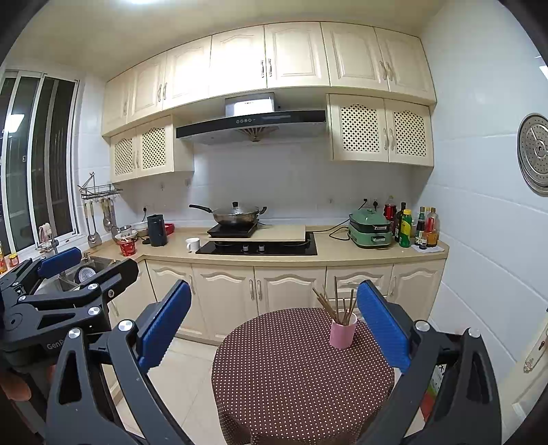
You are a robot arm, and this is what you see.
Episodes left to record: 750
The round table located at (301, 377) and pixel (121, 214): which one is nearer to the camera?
The round table located at (301, 377).
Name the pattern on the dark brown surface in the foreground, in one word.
Dotted
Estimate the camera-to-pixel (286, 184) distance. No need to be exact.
160 centimeters.
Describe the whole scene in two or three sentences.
A black gripper with blue pads reaches into a kitchen with cream cabinets and pale walls. A dark brown table holding a pink container of thin sticks stands in front of a counter with a pan, a green appliance and several bottles. A black range hood hangs above the stove, and there is a window on the left.
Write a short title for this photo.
Robot gripper in a cream kitchen
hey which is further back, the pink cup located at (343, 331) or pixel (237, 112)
Pixel (237, 112).
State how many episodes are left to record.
750 episodes
